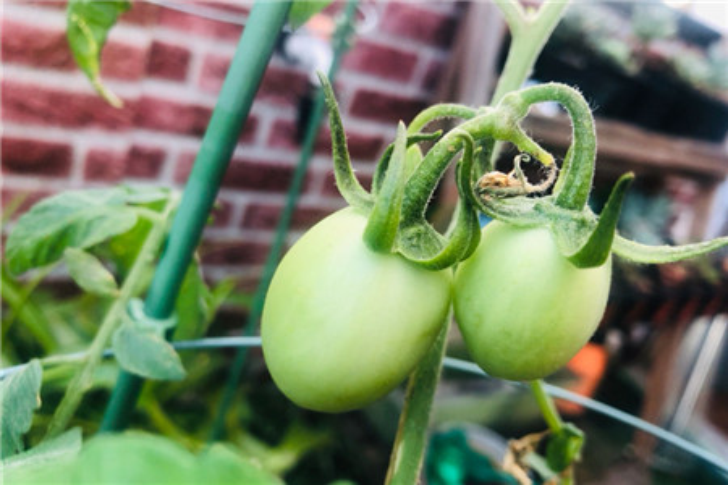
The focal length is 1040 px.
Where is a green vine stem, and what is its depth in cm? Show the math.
Location: (109, 322)
Opposite edges: (44, 438), (173, 196)
Size in the image = √((173 − 44)² + (438 − 196)²) = 274 px
Real size ≈ 9.4 cm
Distance from the camera = focal length × real size ÷ size in the image = 1040 × 9.4 ÷ 274 = 35.7 cm
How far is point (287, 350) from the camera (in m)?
0.29
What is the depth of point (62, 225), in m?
0.37
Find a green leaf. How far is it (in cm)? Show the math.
Location: (67, 227)
Opposite edges: (5, 251), (128, 194)
Size in the image = √((128 − 5)² + (251 − 194)²) = 136 px
Real size ≈ 4.9 cm
Distance from the camera = focal length × real size ÷ size in the image = 1040 × 4.9 ÷ 136 = 37.5 cm
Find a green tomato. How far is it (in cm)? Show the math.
Location: (348, 317)
Opposite edges: (290, 398), (393, 254)
Size in the image = √((393 − 290)² + (398 − 254)²) = 177 px
Real size ≈ 4.9 cm
Distance from the camera = focal length × real size ÷ size in the image = 1040 × 4.9 ÷ 177 = 28.8 cm
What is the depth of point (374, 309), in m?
0.28
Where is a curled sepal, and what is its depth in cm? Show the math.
Location: (460, 228)
Opposite edges: (429, 269), (474, 143)
Size in the image = √((474 − 429)² + (269 − 143)²) = 134 px
Real size ≈ 3.6 cm
Distance from the camera = focal length × real size ÷ size in the image = 1040 × 3.6 ÷ 134 = 27.9 cm
